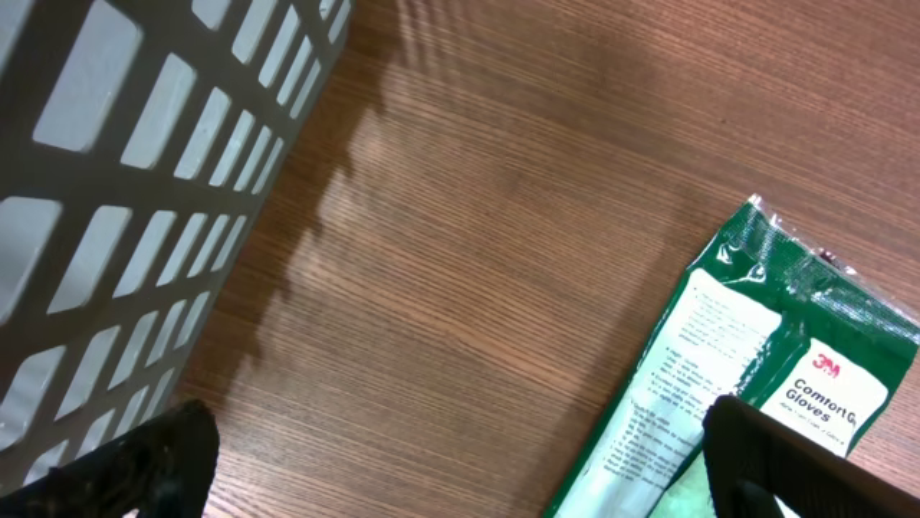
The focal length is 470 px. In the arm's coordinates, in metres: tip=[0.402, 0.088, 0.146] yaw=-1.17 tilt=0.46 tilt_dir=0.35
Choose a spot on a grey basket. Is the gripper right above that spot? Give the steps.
Grey basket: pixel (161, 91)
Going straight down, the gripper lands at: (451, 323)
Gap right in the picture ≈ -0.067 m
Gap up in the picture ≈ 0.071 m
Picture right, in the arm's axes = (cos(yaw), sin(yaw)) = (cos(-1.17), sin(-1.17)) = (0.390, -0.921)
Picture up, in the arm's axes = (-sin(yaw), cos(yaw)) = (0.921, 0.390)
Move = gap right · picture right + gap up · picture up = -0.067 · (0.390, -0.921) + 0.071 · (0.921, 0.390) = (0.039, 0.089) m
New position = tip + move = (0.402, 0.088) + (0.039, 0.089) = (0.441, 0.177) m
Distance to move = √(0.039² + 0.089²) = 0.097 m
Lined up (within 0.02 m)? 0.097 ≥ 0.02, so no
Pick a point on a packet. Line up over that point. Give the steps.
Packet: pixel (778, 333)
Going straight down, the gripper lands at: (451, 323)
Gap right in the picture ≈ 0.171 m
Gap up in the picture ≈ -0.002 m
Picture right, in the arm's axes = (cos(yaw), sin(yaw)) = (cos(-1.17), sin(-1.17)) = (0.390, -0.921)
Picture up, in the arm's axes = (-sin(yaw), cos(yaw)) = (0.921, 0.390)
Move = gap right · picture right + gap up · picture up = 0.171 · (0.390, -0.921) + (-0.002) · (0.921, 0.390) = (0.065, -0.158) m
New position = tip + move = (0.402, 0.088) + (0.065, -0.158) = (0.467, -0.070) m
Distance to move = √(0.065² + (-0.158)²) = 0.171 m
Lined up already (within 0.02 m)? 0.171 ≥ 0.02, so no
